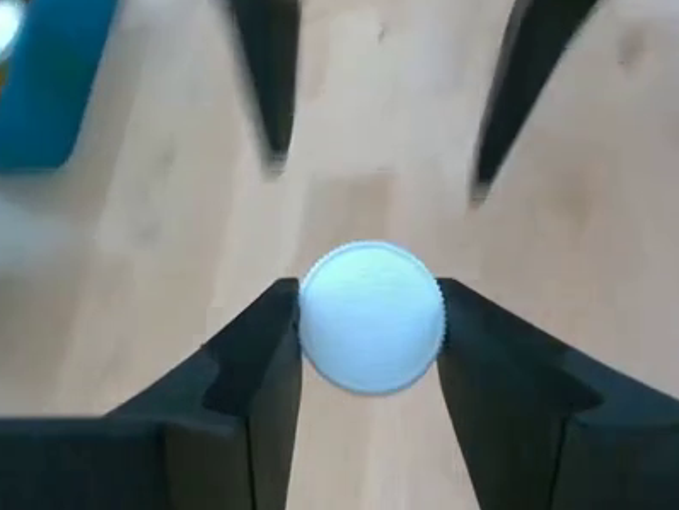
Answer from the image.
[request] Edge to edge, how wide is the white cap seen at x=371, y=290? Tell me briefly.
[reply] Approximately 2.4cm.
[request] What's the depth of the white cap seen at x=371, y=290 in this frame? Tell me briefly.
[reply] It's roughly 9.3cm from the lens.
